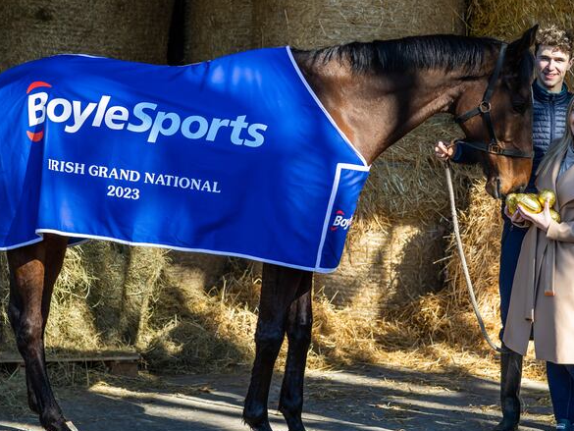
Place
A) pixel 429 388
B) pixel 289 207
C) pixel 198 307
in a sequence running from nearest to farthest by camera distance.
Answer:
pixel 289 207
pixel 429 388
pixel 198 307

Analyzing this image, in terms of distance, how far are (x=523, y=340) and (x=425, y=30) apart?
8.60 ft

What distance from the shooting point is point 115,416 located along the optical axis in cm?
480

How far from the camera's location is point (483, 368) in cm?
592

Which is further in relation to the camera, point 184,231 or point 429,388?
point 429,388

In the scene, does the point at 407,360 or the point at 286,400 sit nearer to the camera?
the point at 286,400

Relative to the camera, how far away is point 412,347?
6311 mm

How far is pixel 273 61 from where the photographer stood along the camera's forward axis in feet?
13.8

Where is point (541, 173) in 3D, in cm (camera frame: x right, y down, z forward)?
(99, -16, 428)

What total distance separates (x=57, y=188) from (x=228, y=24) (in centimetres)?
307

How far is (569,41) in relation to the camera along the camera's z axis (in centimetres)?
446

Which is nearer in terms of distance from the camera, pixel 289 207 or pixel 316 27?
pixel 289 207

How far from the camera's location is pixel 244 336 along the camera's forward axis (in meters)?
6.32

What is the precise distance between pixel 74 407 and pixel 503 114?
229cm

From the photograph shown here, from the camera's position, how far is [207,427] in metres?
4.65

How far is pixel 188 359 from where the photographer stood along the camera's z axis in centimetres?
594

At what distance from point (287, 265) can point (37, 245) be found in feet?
3.25

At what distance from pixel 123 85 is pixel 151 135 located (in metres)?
0.24

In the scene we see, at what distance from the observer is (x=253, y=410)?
425 centimetres

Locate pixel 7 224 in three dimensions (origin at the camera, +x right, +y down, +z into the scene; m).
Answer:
(-1.06, 0.03, 4.22)

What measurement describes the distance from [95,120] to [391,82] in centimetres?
112

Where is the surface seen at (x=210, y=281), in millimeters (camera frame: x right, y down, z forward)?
(-479, 411, 6946)

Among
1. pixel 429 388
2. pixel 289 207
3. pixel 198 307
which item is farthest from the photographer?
pixel 198 307
